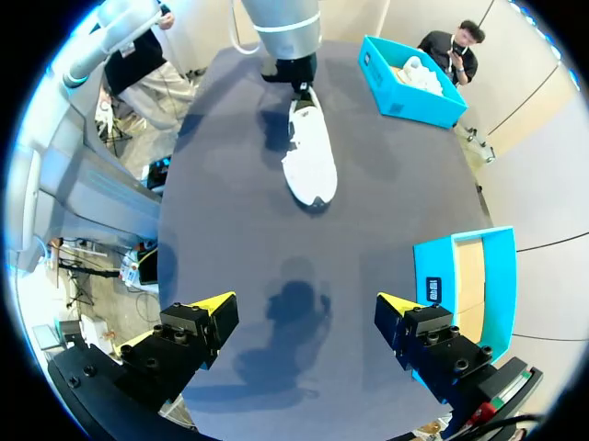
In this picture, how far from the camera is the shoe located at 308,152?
About 0.371 metres.
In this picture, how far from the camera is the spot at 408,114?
About 0.485 metres.
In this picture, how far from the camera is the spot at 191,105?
About 0.495 metres.
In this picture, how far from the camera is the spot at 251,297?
About 0.384 metres.
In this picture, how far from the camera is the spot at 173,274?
About 0.382 metres.
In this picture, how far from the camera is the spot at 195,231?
About 0.407 metres.
